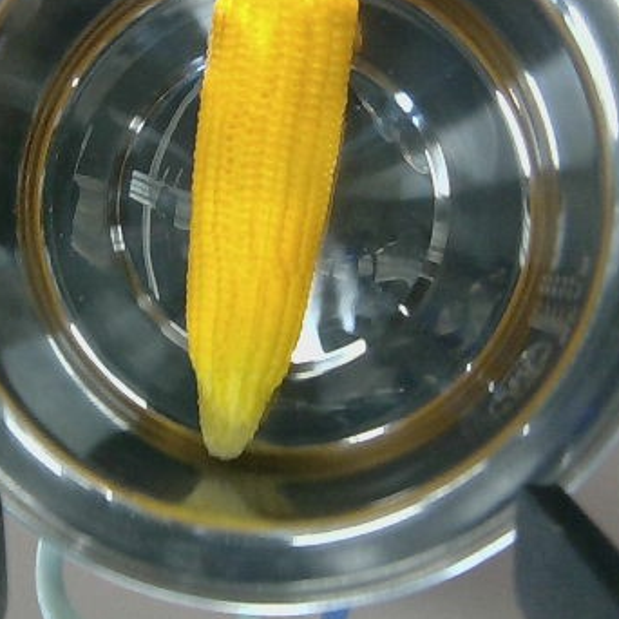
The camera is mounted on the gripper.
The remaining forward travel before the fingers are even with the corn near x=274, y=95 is 10.8 centimeters.
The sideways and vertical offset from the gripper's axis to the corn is 1.4 centimeters to the right and 8.2 centimeters up.
